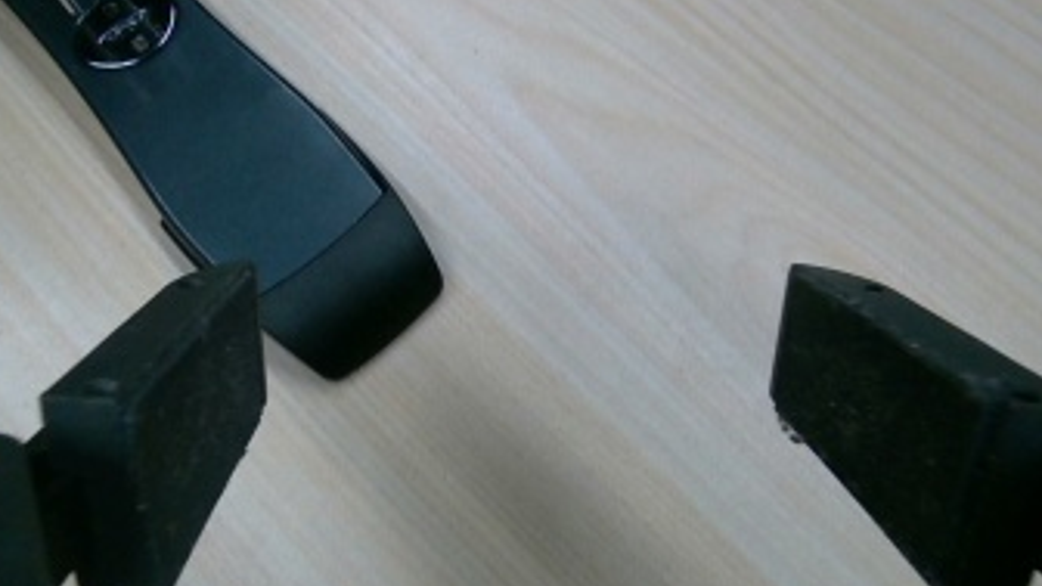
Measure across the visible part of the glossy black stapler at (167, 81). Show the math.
Real size ~ 4.1 cm
Edges: (112, 136), (222, 27)
Size in pixels = sqrt((222 - 112)**2 + (136 - 27)**2) = 155 px
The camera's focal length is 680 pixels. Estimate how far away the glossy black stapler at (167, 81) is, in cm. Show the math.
Depth = focal length * real size / size in pixels = 680 * 4.1 / 155 = 18.0 cm
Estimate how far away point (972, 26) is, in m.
0.207
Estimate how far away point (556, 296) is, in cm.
17.7
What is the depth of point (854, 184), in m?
0.189
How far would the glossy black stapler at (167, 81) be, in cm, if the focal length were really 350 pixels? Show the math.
Depth = focal length * real size / size in pixels = 350 * 4.1 / 155 = 9.3 cm
